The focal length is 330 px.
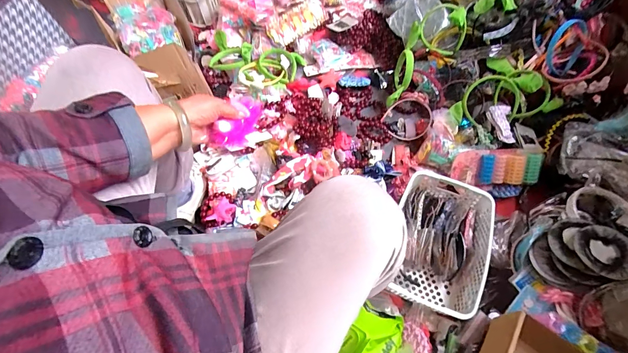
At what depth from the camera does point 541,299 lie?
59.5 centimetres

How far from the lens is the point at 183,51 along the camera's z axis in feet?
2.58

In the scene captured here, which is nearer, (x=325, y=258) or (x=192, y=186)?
(x=325, y=258)

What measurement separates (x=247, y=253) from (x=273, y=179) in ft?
1.44

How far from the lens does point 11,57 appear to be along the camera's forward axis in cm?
76.8

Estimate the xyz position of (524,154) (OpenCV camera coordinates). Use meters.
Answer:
(0.512, -0.054, 0.791)

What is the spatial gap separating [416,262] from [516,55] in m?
0.63

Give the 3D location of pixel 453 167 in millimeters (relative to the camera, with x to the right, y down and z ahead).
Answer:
(340, -21, 789)

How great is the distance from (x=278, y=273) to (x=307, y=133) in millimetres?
529

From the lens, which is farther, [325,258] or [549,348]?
[549,348]

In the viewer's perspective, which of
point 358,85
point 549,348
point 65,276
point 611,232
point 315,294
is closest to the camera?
point 65,276

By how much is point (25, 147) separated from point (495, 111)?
2.905ft

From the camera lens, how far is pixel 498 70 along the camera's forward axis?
2.814 feet

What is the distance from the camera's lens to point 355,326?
625 mm

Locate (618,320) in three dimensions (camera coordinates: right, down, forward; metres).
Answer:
(0.519, 0.245, 0.553)

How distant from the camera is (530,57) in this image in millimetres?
844

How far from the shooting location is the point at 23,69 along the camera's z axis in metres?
0.80

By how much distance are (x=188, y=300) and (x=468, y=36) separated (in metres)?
0.99

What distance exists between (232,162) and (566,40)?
2.886ft

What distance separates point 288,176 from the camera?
0.78 meters

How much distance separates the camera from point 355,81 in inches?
38.38

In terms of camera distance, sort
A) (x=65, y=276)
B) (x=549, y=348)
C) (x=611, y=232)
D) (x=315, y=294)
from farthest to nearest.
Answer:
(x=549, y=348) > (x=611, y=232) > (x=315, y=294) > (x=65, y=276)

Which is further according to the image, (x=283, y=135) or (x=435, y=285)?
(x=283, y=135)
